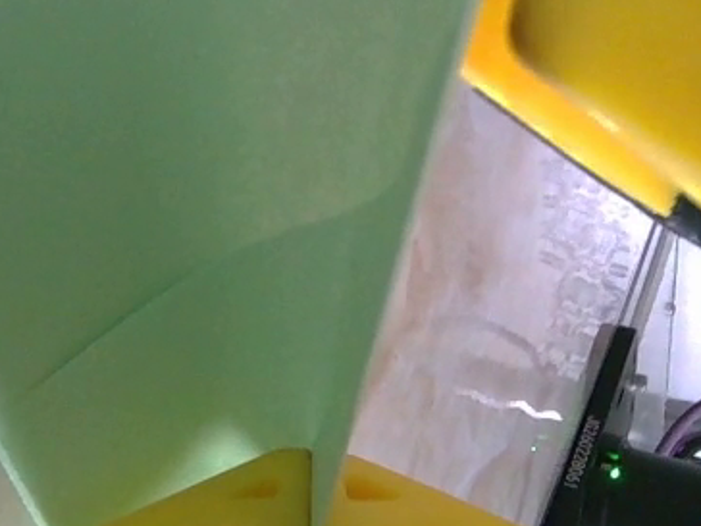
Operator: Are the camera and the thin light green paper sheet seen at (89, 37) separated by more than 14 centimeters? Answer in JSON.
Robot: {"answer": false}
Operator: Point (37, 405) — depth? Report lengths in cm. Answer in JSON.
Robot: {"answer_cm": 7.6}
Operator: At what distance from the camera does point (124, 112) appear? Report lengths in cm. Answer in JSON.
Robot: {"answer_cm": 7.9}
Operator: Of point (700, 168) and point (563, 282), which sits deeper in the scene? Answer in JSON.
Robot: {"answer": "point (563, 282)"}
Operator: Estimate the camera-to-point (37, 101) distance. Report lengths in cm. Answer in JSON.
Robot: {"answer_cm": 6.9}
